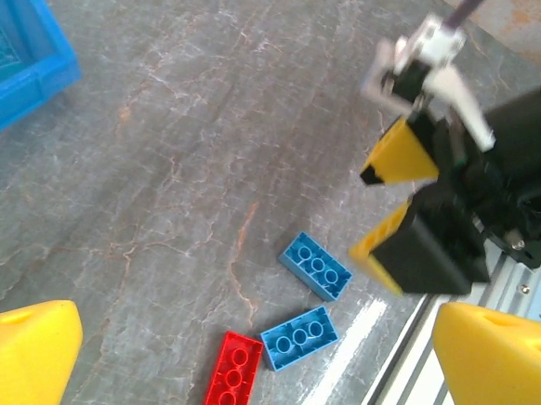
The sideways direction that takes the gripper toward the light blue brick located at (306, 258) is right.
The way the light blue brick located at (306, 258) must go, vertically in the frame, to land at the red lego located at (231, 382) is down.
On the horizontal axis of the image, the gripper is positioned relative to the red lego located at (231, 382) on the right.
